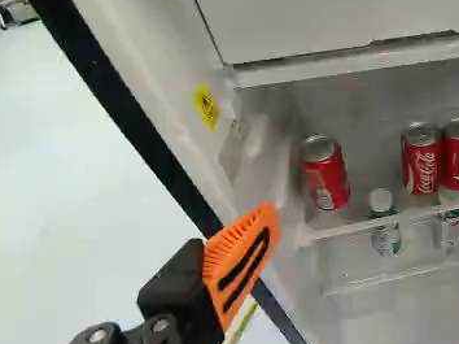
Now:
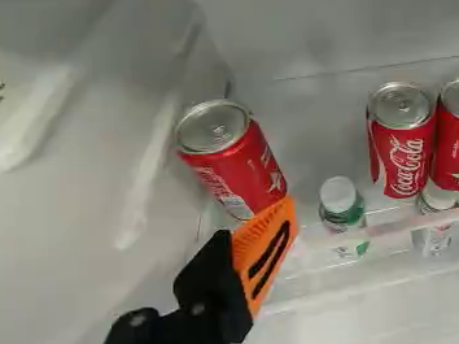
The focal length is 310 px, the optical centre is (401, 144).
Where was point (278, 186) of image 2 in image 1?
[346, 188]
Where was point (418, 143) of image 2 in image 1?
[431, 154]
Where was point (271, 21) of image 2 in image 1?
[335, 91]
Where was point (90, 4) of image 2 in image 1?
[266, 87]
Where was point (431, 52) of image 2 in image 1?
[440, 106]
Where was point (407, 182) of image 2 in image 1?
[427, 182]
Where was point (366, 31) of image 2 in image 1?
[395, 94]
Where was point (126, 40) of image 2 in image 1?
[275, 105]
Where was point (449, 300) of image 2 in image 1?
out of view
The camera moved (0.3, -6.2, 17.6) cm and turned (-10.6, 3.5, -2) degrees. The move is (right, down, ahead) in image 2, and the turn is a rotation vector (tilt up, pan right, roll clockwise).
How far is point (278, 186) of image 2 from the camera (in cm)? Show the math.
In image 1: (346, 188)
Lens distortion: small
Without the rotation = (346, 188) rotated by (10.6, -3.5, 2) degrees = (326, 128)
Parallax in y = 128 - 186 = -58 px
Pixels from centre = 128 - 144 = -16 px
Depth = (focal length * move down - pixels from centre * move ahead) / parallax = (310 * (-6.2) - (-16) * 17.6) / (-58) = (-1922 - (-281.6)) / (-58) = -1640.4 / (-58) = 28.3 cm
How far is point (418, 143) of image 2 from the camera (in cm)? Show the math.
In image 1: (431, 154)
Lens distortion: small
Without the rotation = (431, 154) rotated by (10.6, -3.5, 2) degrees = (413, 97)
Parallax in y = 97 - 143 = -46 px
Pixels from centre = 97 - 144 = -47 px
Depth = (focal length * move down - pixels from centre * move ahead) / parallax = (310 * (-6.2) - (-47) * 17.6) / (-46) = (-1922 - (-827.2)) / (-46) = -1094.8 / (-46) = 23.8 cm
